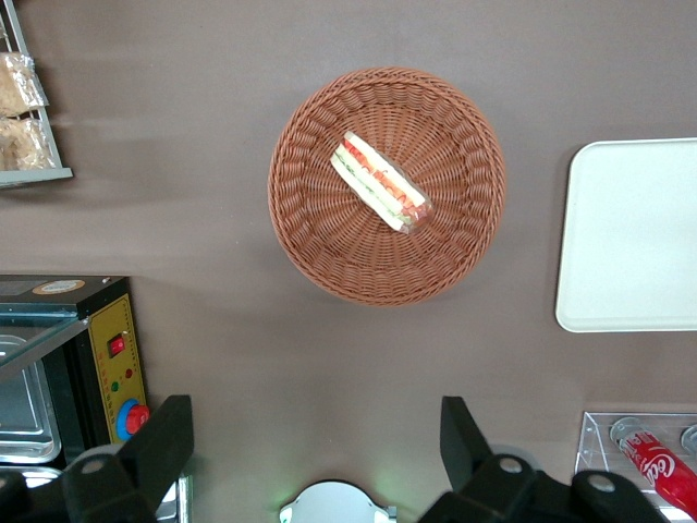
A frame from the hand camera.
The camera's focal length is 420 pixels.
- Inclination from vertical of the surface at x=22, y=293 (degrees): 1°
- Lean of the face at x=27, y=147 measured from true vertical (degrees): 77°
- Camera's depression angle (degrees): 74°
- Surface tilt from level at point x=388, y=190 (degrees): 42°
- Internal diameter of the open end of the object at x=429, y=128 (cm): 27.3 cm
